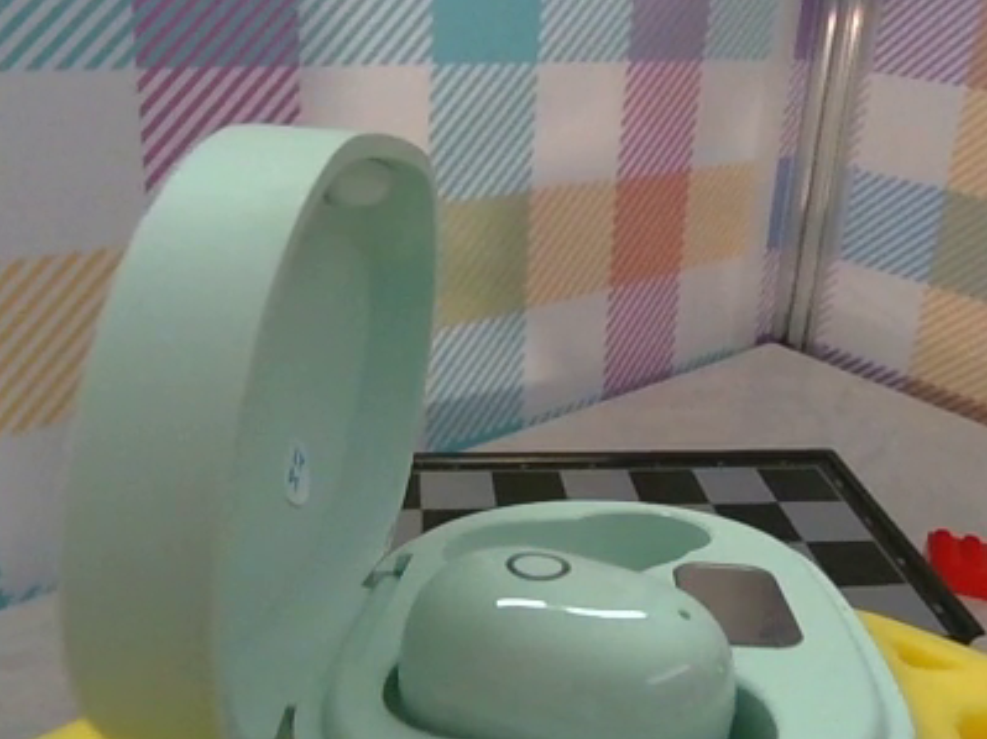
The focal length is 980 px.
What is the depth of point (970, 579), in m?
0.546
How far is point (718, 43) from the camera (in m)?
0.782
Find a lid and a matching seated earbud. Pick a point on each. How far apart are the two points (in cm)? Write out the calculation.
Lid: at (241, 359), depth ≈ 4.7 cm
Matching seated earbud: at (580, 661), depth ≈ 5.8 cm
Offset across the image ≈ 2.5 cm
Depth offset = 5.8 − 4.7 = 1.1 cm
Distance = √(offset across the image² + depth offset²) = √(2.5² + 1.1²) = 2.7 cm
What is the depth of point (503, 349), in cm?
70.4
